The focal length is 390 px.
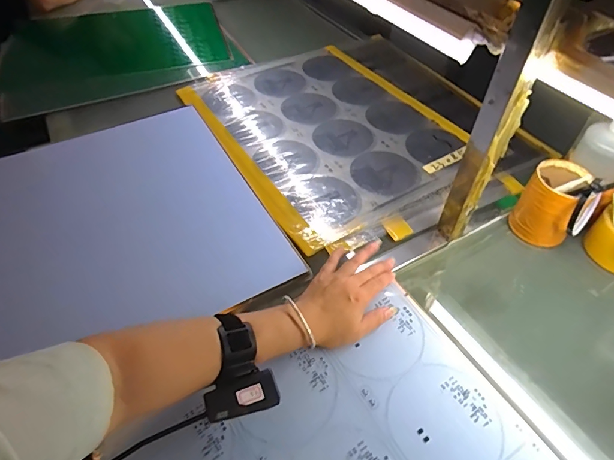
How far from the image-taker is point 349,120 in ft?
2.553

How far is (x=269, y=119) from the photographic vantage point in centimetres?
77.7

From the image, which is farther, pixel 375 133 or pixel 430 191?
pixel 375 133

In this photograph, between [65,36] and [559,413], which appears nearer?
[559,413]

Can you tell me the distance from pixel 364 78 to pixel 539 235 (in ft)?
1.677

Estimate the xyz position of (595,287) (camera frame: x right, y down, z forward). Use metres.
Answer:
(0.424, 0.084, 0.573)

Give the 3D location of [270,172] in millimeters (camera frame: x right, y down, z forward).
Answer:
(-63, -99, 676)

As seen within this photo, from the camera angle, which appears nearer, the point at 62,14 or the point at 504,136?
the point at 504,136

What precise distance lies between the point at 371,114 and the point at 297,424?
59.2 centimetres

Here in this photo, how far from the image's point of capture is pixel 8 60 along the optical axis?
967 millimetres

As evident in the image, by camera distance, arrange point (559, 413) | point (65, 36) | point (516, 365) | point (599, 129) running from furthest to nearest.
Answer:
point (65, 36), point (599, 129), point (516, 365), point (559, 413)

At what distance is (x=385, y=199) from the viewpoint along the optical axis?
631 mm

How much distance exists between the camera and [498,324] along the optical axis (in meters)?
0.522

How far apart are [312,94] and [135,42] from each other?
21.68 inches

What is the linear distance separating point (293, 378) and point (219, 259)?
0.465 metres

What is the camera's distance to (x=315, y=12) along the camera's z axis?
1.245m

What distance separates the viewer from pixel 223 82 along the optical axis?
852 millimetres

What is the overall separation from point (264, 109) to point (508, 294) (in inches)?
21.95

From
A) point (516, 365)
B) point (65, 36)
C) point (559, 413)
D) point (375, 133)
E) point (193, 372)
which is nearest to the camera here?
point (193, 372)

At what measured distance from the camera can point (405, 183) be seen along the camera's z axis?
0.654 meters

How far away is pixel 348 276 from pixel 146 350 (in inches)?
10.02

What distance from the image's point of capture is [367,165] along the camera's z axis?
2.260ft

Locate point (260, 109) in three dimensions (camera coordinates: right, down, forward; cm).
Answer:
(-9.4, -24.5, 79.4)
